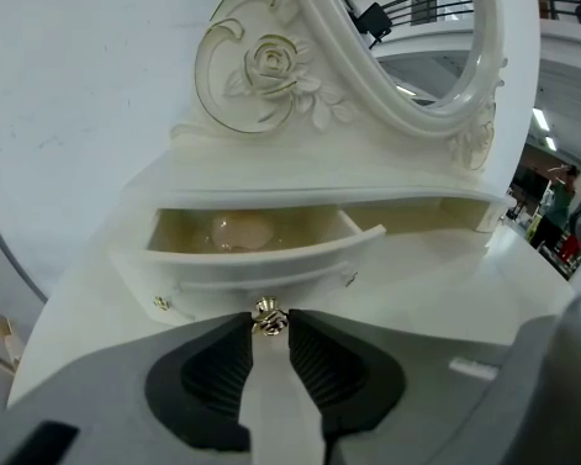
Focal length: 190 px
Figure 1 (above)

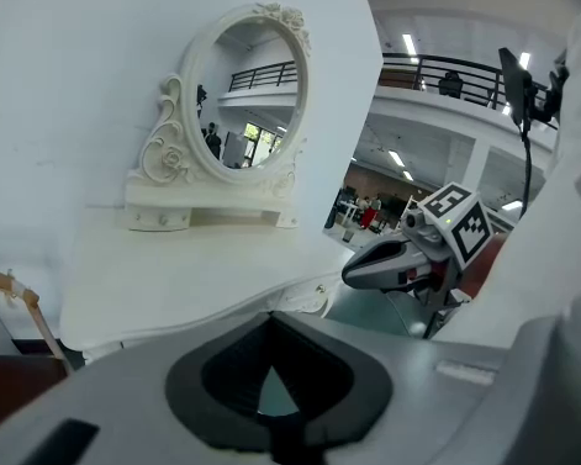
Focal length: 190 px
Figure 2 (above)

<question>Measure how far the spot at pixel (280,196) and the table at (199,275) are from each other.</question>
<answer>about 62.6 centimeters</answer>
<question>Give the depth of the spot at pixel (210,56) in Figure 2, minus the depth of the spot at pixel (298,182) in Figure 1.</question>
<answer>26.8 centimeters</answer>
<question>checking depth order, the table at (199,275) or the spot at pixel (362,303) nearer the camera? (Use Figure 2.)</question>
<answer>the table at (199,275)</answer>
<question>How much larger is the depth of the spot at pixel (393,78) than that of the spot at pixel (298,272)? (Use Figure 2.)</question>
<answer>about 212.2 centimeters</answer>
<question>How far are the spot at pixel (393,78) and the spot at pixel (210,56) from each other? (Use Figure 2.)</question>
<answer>about 392.0 centimeters</answer>
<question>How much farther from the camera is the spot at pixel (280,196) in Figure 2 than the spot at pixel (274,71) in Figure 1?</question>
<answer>75.2 centimeters</answer>
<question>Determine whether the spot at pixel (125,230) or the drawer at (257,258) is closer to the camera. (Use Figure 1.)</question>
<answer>the drawer at (257,258)</answer>
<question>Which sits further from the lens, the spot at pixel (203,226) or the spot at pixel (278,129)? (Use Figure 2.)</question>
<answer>the spot at pixel (278,129)</answer>
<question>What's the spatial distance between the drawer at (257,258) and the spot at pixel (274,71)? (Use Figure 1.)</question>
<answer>about 19.6 centimeters</answer>
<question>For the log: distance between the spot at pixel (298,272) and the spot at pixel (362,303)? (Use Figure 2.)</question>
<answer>about 185.6 centimeters</answer>
